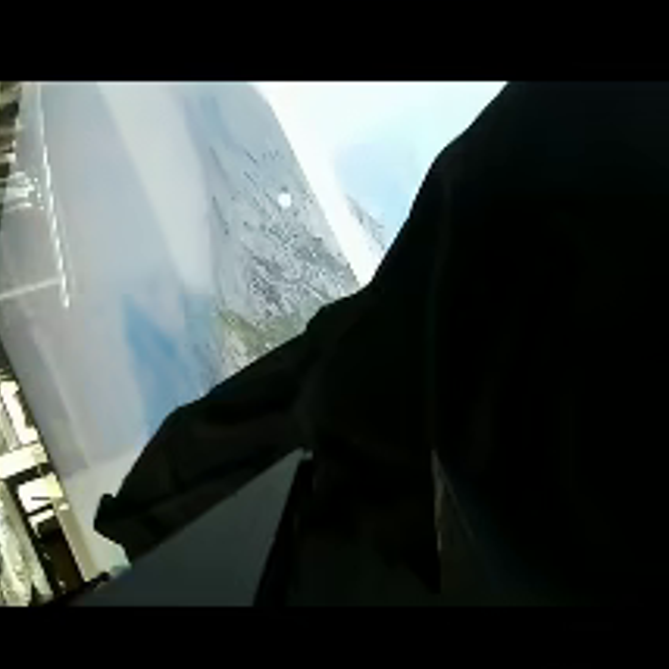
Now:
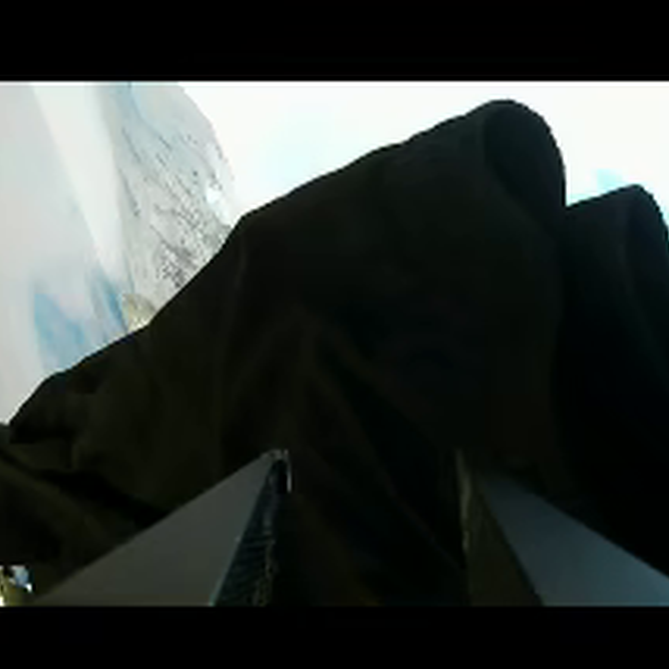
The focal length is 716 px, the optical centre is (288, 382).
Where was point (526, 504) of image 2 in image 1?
on the gripper
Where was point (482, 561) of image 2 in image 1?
on the gripper
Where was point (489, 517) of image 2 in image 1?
on the gripper
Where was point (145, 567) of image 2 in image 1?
on the gripper
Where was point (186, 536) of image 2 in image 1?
on the gripper
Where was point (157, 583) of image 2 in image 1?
on the gripper
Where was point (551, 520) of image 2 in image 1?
on the gripper
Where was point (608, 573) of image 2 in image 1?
on the gripper
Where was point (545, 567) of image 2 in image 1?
on the gripper
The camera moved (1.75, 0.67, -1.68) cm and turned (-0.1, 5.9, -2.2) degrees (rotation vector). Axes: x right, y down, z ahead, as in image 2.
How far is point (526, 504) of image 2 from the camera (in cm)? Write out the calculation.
Match in image 1: it moves with the camera, so can't triangulate
Estimated depth ≈ 13.6 cm
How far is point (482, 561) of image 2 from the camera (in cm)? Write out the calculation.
Match in image 1: it moves with the camera, so can't triangulate
Estimated depth ≈ 14.7 cm
